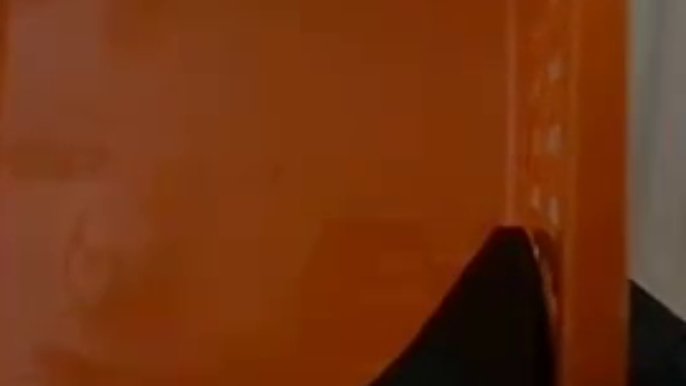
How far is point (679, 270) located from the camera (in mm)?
236

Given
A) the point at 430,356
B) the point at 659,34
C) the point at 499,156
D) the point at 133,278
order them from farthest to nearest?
the point at 659,34 → the point at 133,278 → the point at 499,156 → the point at 430,356

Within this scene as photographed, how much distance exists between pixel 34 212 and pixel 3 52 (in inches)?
1.31

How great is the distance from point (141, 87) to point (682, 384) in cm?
13.0

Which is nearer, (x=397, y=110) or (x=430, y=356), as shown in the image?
(x=430, y=356)

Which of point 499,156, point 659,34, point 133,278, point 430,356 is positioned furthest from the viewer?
point 659,34

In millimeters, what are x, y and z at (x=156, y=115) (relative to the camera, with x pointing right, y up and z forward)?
(-36, 16, 169)

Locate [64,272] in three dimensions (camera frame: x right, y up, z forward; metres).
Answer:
(-0.055, -0.016, 0.178)

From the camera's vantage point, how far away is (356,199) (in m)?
0.16

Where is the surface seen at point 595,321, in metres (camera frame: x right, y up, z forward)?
(0.021, -0.011, 0.066)

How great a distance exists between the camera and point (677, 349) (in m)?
0.07

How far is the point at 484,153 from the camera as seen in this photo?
14.9 cm

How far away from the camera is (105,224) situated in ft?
0.57

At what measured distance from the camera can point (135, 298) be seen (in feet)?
0.57

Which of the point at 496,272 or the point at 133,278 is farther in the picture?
the point at 133,278

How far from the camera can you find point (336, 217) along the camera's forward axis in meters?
0.16

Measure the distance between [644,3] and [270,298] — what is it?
0.475 ft

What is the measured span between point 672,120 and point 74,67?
162mm

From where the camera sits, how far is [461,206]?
0.495 ft

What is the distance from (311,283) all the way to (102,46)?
0.06 metres

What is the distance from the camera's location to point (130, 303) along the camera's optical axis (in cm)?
17.3

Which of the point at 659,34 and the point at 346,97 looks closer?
the point at 346,97

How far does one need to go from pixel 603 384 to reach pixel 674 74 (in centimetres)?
19.0
